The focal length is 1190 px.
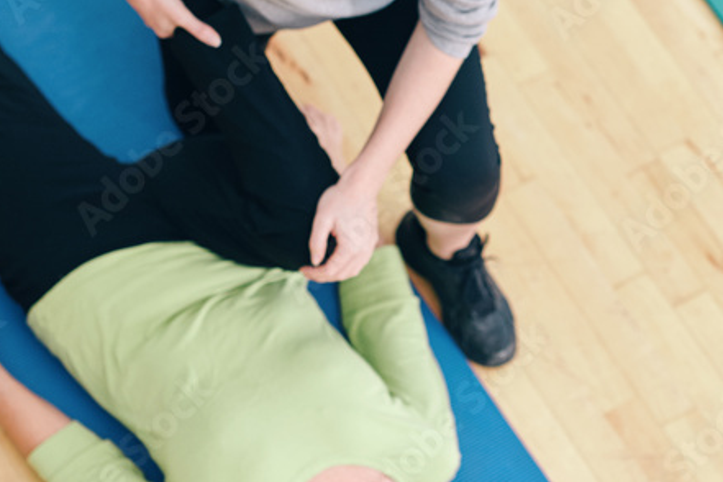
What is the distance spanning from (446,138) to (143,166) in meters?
0.55

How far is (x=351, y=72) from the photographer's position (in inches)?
98.2

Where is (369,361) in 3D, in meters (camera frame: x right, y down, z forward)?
(0.02, 0.22, 2.20)

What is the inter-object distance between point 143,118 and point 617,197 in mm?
958

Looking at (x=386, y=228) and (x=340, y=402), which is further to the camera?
(x=386, y=228)

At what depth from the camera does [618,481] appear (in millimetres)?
2249

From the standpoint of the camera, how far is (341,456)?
201cm

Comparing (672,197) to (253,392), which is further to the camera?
(672,197)

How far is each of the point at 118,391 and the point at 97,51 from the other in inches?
27.9

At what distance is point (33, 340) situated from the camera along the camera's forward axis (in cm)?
228

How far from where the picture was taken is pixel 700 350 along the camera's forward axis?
2.33 meters

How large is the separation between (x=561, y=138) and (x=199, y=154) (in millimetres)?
765

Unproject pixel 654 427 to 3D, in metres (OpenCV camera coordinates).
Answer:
(0.57, 0.37, 2.29)

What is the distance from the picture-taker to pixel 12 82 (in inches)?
89.8

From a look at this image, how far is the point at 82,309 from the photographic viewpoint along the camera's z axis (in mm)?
2131

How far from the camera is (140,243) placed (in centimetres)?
215

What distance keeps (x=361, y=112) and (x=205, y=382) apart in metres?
0.70

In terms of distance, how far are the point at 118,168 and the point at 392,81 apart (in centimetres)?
57

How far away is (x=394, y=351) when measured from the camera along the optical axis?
7.09 ft

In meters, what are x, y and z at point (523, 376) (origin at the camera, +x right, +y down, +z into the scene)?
(0.32, 0.26, 2.32)

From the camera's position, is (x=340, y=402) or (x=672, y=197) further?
(x=672, y=197)
